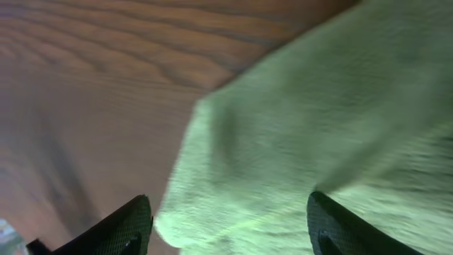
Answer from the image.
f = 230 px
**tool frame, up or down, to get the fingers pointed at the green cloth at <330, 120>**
up

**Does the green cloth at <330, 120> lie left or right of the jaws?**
right

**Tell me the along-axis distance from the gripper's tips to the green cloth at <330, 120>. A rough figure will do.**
3 centimeters

